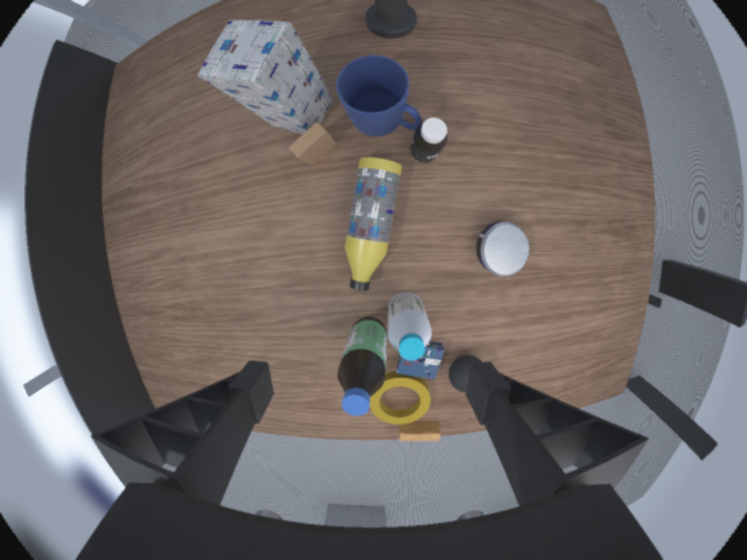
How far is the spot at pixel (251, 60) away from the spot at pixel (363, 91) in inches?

8.7

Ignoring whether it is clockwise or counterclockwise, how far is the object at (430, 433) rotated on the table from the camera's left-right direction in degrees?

1

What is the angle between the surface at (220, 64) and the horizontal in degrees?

0

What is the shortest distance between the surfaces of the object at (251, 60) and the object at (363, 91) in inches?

1.3

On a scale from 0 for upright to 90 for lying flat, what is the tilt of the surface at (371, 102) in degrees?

90

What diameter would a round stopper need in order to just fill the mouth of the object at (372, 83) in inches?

3.3

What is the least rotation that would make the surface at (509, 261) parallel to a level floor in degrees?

0

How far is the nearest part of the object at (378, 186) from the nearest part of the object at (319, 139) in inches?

2.0

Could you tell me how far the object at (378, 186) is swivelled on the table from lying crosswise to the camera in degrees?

80

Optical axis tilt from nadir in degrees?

14

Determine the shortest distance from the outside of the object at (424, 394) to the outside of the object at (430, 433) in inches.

0.5

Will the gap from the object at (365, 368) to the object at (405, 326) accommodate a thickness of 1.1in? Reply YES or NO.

NO

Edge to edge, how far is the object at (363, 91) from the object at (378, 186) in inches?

1.8

